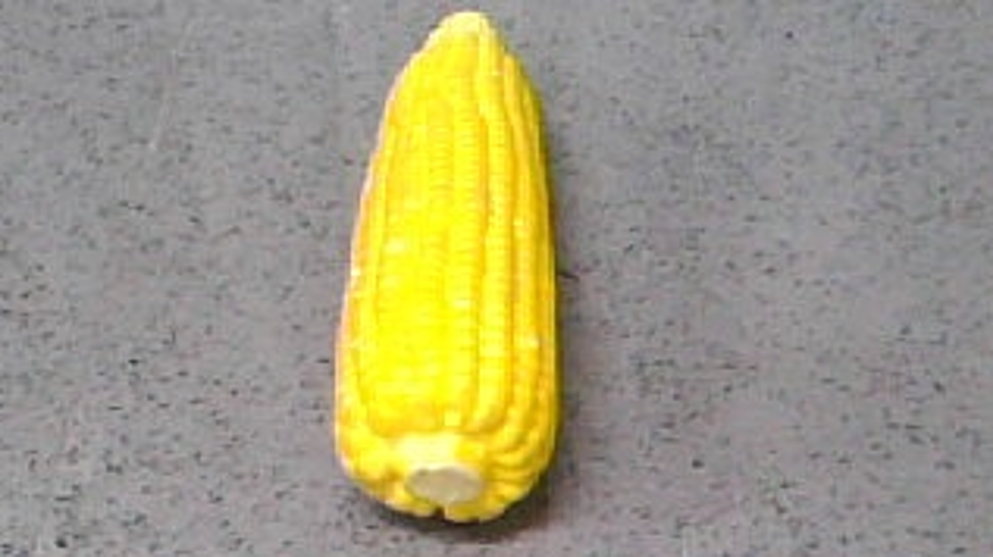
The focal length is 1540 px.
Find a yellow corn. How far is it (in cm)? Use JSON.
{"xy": [446, 420], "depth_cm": 33.2}
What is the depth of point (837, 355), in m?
0.40
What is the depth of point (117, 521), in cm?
36.4
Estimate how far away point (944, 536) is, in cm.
35.6
